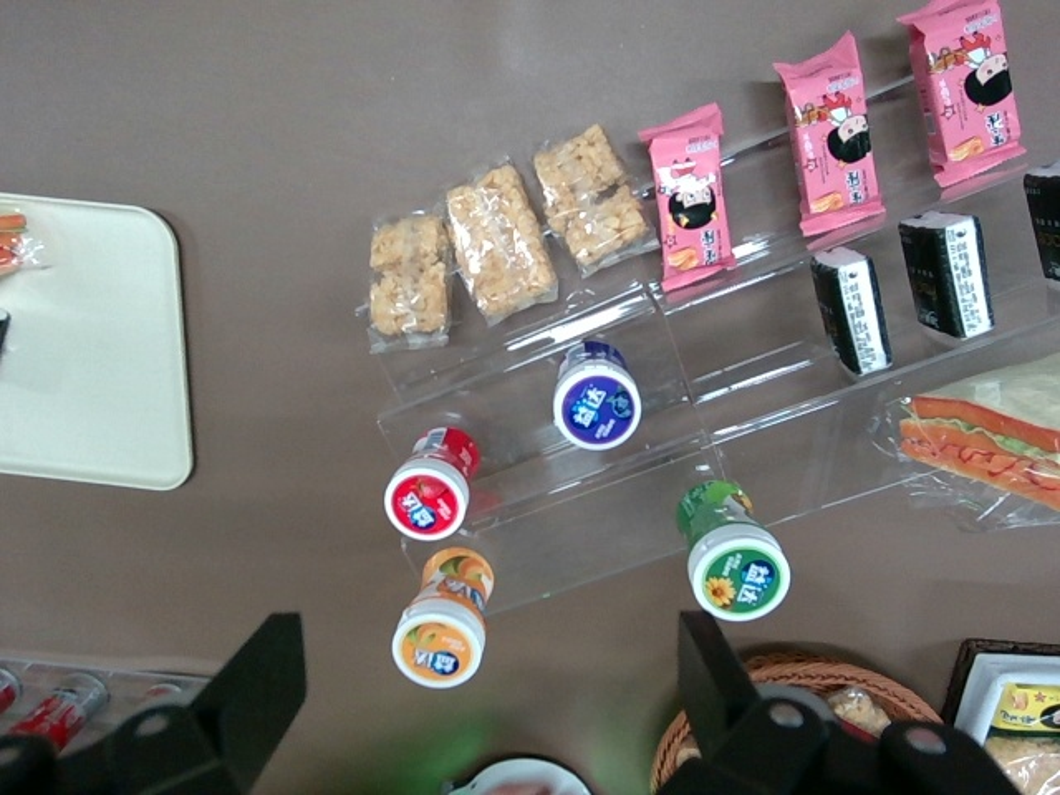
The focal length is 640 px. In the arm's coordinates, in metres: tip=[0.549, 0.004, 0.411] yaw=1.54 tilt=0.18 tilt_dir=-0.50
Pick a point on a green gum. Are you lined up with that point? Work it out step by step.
Green gum: pixel (729, 547)
Where the gripper would land: (565, 326)
Error right in the picture ≈ 0.100 m
Error up in the picture ≈ -0.087 m
Picture right, in the arm's axes = (cos(yaw), sin(yaw)) = (cos(1.54), sin(1.54)) = (0.031, 1.000)
Picture up, in the arm's axes = (-sin(yaw), cos(yaw)) = (-1.000, 0.031)
Move = error right · picture right + error up · picture up = 0.100 · (0.031, 1.000) + (-0.087) · (-1.000, 0.031) = (0.090, 0.097) m
Target = tip + move = (0.549, 0.004) + (0.090, 0.097) = (0.639, 0.101) m
Distance to move = √(0.090² + 0.097²) = 0.132 m
Lined up (within 0.02 m)? 0.132 ≥ 0.02, so no
